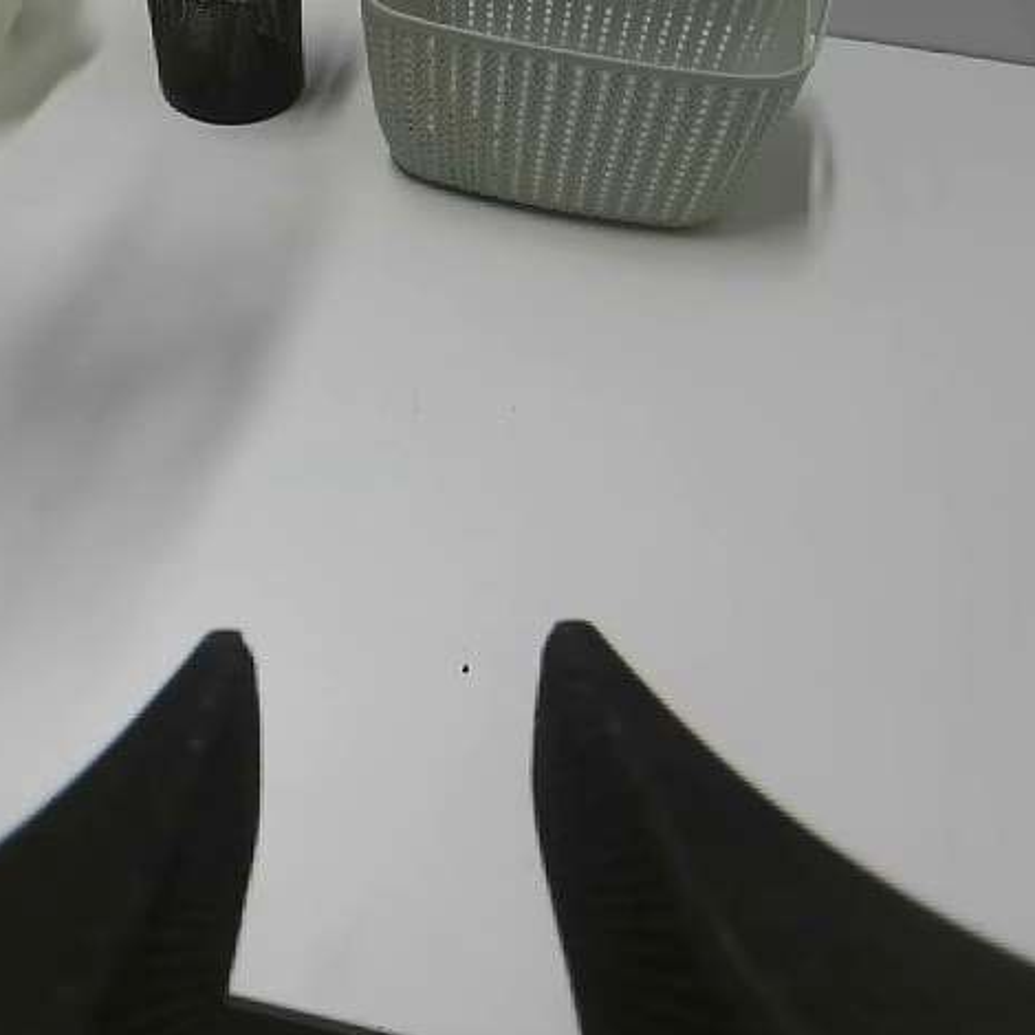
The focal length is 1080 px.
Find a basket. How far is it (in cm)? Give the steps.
Position in the image: (593, 109)
Endpoints: (379, 113), (785, 113)
Span in pixels = 785 - 379 = 406 px
Real span ≈ 17.7 cm
Depth = focal length * real span / span in pixels = 1080 * 17.7 / 406 = 47.1 cm
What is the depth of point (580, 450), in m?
0.43
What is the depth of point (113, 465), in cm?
41.4
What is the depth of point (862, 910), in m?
0.07
